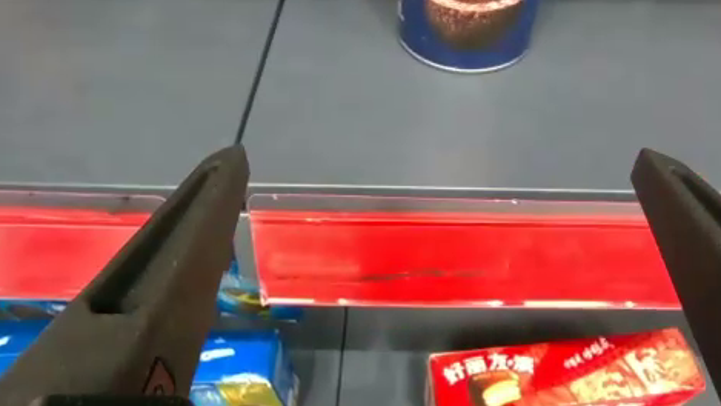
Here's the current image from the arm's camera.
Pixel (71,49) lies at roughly 25.7 cm from the camera.
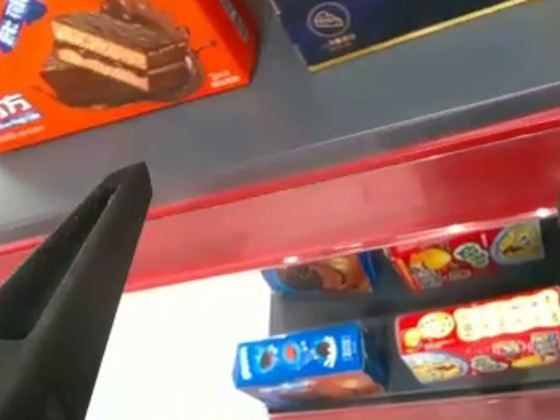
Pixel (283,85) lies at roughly 23.8 cm from the camera.
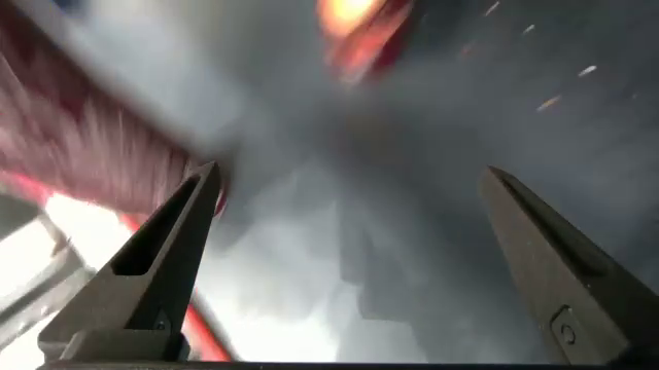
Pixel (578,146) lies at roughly 24.3 cm from the camera.
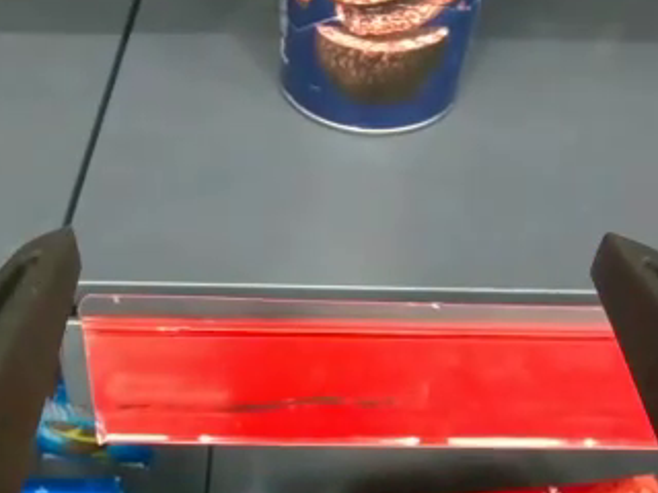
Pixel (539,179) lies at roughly 22.2 cm from the camera.
